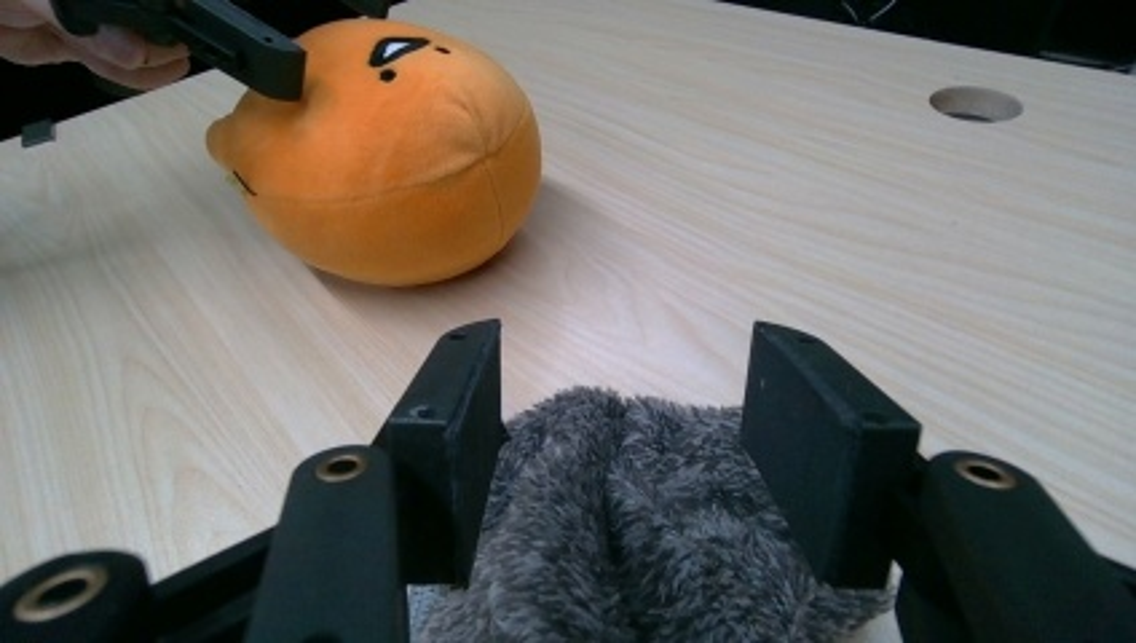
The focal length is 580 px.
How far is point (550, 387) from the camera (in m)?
0.228
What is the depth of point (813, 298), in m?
0.248
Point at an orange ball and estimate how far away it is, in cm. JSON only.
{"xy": [384, 167], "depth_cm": 21.4}
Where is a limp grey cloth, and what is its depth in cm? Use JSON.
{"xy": [636, 550], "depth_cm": 12.8}
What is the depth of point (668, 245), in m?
0.285
